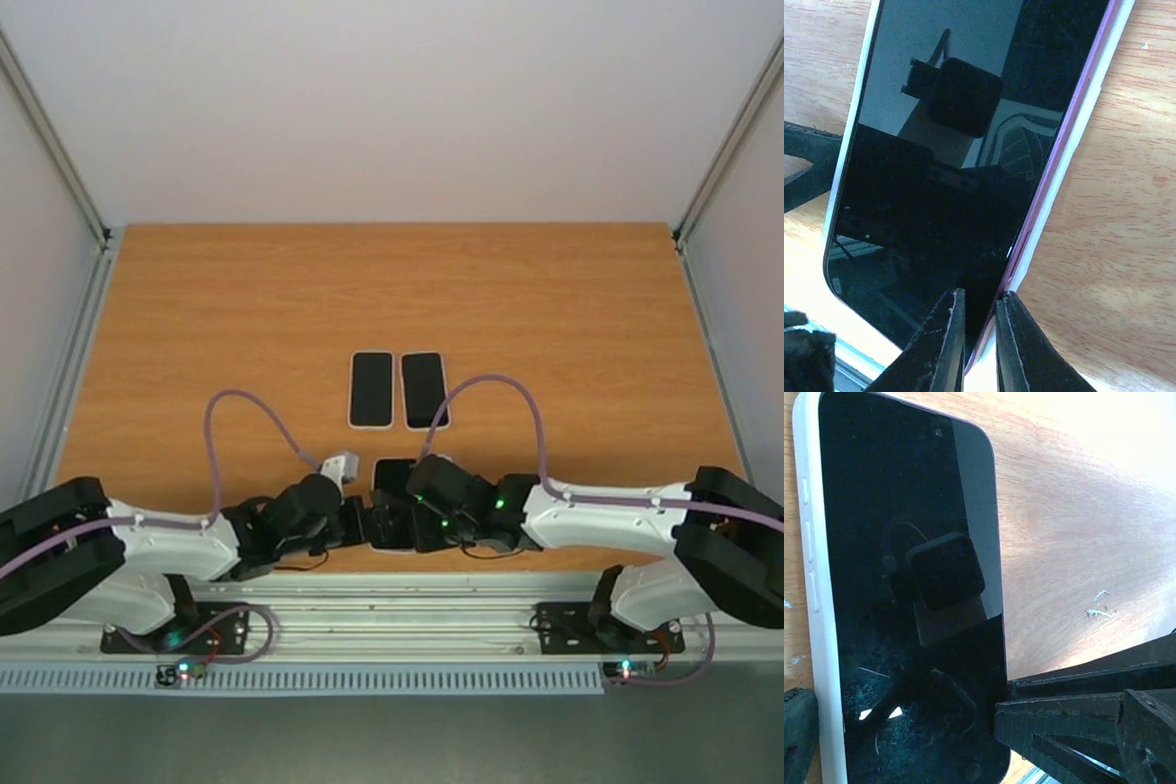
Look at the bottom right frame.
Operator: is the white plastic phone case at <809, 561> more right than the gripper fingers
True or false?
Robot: false
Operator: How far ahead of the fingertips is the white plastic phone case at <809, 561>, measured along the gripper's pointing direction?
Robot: about 1.6 cm
